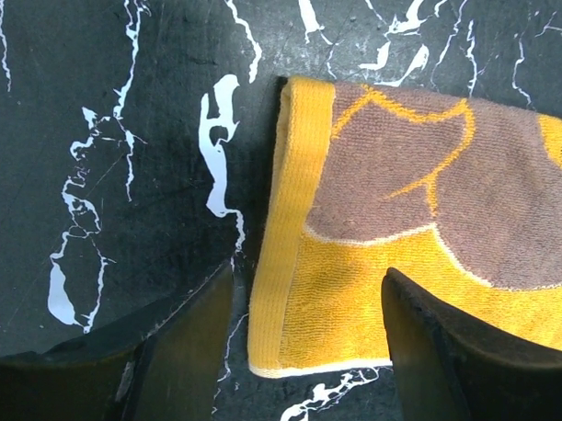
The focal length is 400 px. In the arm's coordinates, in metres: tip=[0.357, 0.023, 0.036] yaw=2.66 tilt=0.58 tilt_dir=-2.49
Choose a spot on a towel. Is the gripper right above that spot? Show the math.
Towel: at (533, 210)
Going straight down, the gripper lands at: (297, 260)
Error right in the picture ≈ 0.111 m
Error up in the picture ≈ 0.013 m
Picture right, in the arm's axes = (cos(yaw), sin(yaw)) = (cos(2.66), sin(2.66)) = (-0.886, 0.463)
Picture up, in the arm's axes = (-sin(yaw), cos(yaw)) = (-0.463, -0.886)
Move = error right × picture right + error up × picture up = 0.111 × (-0.886, 0.463) + 0.013 × (-0.463, -0.886) = (-0.104, 0.040) m
Goal = tip + move = (0.357, 0.023) + (-0.104, 0.040) = (0.253, 0.063) m
Distance to move = √((-0.104)² + 0.040²) = 0.111 m
Lined up (within 0.02 m)? 0.111 ≥ 0.02, so no
